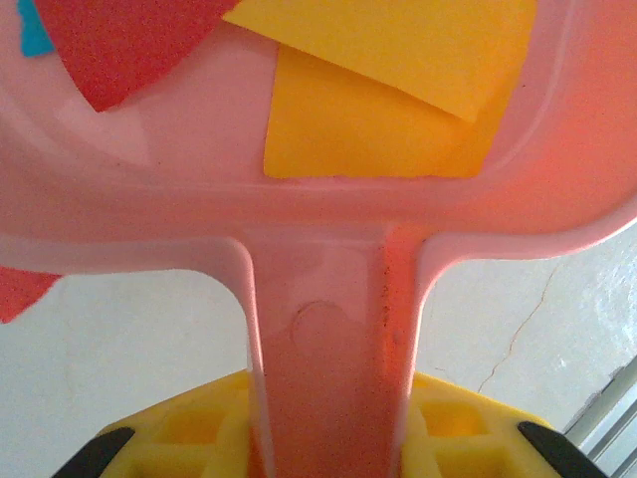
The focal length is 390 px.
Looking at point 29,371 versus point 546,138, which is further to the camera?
point 29,371

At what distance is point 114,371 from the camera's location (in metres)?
0.154

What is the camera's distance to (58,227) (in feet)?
0.186

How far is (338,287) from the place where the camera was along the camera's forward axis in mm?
61

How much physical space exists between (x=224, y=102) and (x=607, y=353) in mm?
242

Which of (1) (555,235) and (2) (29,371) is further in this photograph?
(2) (29,371)

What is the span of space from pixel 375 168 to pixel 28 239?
0.063 meters

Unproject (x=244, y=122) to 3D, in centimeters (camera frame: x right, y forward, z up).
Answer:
(-1.6, 8.2, 2.4)

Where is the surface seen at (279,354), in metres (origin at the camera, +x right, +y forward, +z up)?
(-0.006, 0.061, -0.018)

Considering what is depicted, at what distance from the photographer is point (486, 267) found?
0.600ft

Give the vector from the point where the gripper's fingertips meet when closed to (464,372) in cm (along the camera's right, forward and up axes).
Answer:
(7.1, 10.1, -3.2)

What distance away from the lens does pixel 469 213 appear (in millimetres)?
75

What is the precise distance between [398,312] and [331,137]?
41 mm

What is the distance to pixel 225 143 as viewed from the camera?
8.2cm

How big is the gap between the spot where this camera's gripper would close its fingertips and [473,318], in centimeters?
11.9

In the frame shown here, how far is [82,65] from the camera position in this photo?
0.239 ft

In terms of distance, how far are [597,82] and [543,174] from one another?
22 mm

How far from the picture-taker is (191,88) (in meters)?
0.081

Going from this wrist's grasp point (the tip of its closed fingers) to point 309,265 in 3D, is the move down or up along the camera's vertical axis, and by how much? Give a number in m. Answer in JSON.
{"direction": "up", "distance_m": 0.031}

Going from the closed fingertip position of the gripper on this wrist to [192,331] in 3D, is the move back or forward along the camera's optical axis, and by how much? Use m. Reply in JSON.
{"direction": "forward", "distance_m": 0.064}

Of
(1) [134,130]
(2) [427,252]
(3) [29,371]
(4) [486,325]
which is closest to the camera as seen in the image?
(2) [427,252]

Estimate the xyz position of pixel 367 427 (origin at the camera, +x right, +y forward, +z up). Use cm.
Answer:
(0.8, 6.5, -3.2)

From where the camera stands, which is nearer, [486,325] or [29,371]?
[29,371]

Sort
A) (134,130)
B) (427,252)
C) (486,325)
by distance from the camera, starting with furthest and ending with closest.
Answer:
(486,325)
(134,130)
(427,252)

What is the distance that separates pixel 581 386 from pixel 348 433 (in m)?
0.214

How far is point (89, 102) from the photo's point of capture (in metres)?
0.076

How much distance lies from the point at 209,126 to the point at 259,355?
4.8 cm
